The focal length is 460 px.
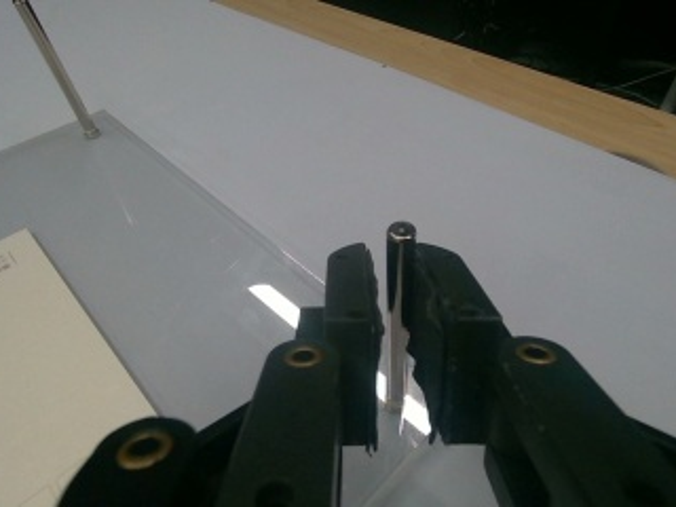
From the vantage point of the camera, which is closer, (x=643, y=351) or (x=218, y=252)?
(x=643, y=351)

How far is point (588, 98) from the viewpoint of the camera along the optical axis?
0.300 m

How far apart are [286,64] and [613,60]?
168.0cm

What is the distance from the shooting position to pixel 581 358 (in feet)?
0.496

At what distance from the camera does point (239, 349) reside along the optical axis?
158 mm

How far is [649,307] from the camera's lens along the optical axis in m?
0.163

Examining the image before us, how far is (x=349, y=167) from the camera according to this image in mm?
225

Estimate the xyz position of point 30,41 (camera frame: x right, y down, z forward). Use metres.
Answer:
(-0.231, -0.160, 0.349)

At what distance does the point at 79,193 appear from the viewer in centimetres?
22.0

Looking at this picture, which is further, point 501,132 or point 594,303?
point 501,132

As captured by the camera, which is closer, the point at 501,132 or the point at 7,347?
the point at 7,347

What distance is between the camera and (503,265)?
180mm

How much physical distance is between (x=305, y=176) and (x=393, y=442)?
13.4cm

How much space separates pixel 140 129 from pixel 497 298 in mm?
209

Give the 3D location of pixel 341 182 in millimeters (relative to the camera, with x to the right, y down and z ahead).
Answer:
(2, -34, 218)

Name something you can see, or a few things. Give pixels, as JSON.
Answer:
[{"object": "thin upright metal pin", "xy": [396, 307]}]

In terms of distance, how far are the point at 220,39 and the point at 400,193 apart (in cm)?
21.6

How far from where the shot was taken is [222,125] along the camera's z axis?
0.257m
